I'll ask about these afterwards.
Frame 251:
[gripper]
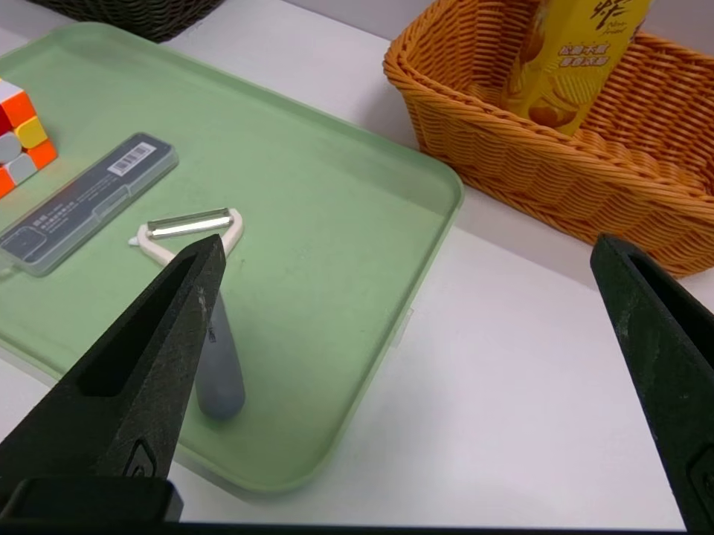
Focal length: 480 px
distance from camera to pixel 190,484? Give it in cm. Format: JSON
{"estimate_cm": 23.2}
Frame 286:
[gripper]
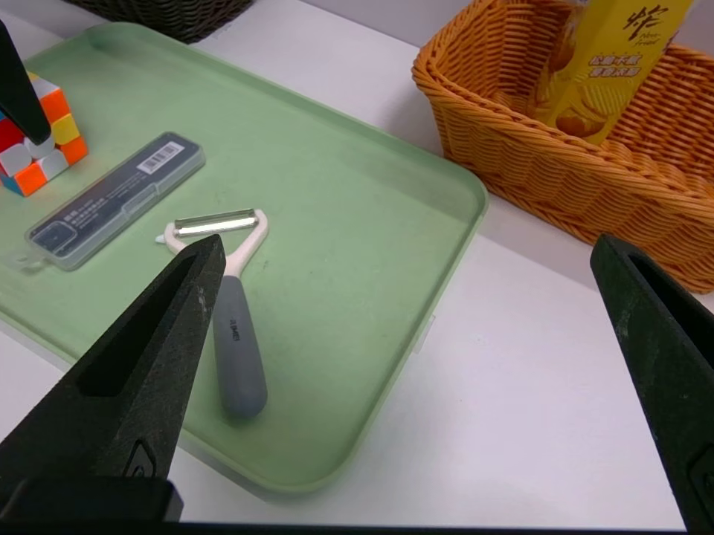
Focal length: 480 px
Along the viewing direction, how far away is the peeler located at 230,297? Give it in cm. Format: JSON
{"estimate_cm": 27.3}
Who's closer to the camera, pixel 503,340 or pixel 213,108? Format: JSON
{"estimate": "pixel 503,340"}
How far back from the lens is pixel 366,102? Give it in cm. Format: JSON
{"estimate_cm": 43.5}
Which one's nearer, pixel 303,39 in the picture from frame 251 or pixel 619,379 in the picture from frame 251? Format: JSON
{"estimate": "pixel 619,379 in the picture from frame 251"}
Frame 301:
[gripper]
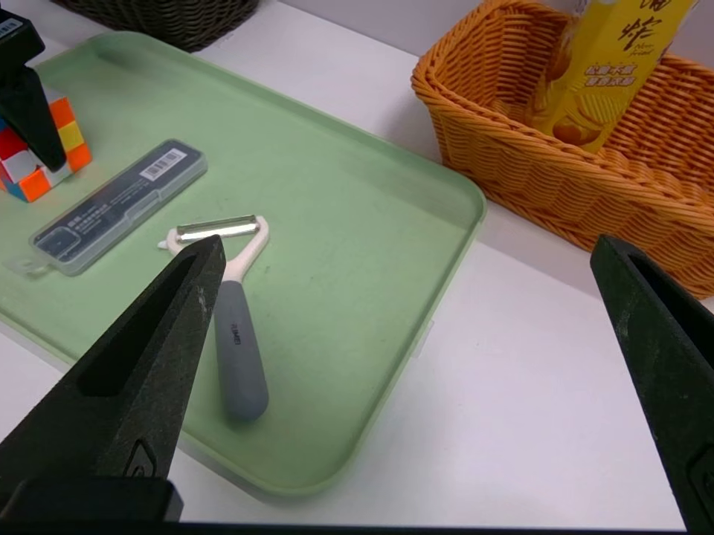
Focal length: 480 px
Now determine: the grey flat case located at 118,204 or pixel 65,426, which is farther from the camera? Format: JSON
{"estimate": "grey flat case located at 118,204"}
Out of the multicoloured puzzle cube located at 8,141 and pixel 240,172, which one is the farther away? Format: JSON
{"estimate": "pixel 240,172"}
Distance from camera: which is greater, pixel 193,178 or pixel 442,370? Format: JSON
{"estimate": "pixel 193,178"}
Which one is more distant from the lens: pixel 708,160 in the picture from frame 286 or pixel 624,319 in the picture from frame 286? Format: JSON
{"estimate": "pixel 708,160 in the picture from frame 286"}
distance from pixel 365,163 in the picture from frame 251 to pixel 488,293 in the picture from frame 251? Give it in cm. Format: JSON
{"estimate_cm": 14.1}
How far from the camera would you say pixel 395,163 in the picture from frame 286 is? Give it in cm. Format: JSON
{"estimate_cm": 38.3}
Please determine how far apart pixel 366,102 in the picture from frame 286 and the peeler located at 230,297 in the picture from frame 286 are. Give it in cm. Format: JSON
{"estimate_cm": 24.5}
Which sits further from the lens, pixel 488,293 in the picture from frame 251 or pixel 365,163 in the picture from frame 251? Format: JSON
{"estimate": "pixel 365,163 in the picture from frame 251"}
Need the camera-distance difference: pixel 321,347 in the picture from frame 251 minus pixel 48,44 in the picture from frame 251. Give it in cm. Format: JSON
{"estimate_cm": -13.5}
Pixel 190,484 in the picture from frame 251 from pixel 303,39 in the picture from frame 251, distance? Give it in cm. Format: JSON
{"estimate_cm": 42.0}
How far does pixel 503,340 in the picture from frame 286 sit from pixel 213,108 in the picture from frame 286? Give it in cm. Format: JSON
{"estimate_cm": 29.2}
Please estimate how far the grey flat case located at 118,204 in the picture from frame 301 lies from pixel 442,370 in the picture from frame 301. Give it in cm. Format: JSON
{"estimate_cm": 23.2}
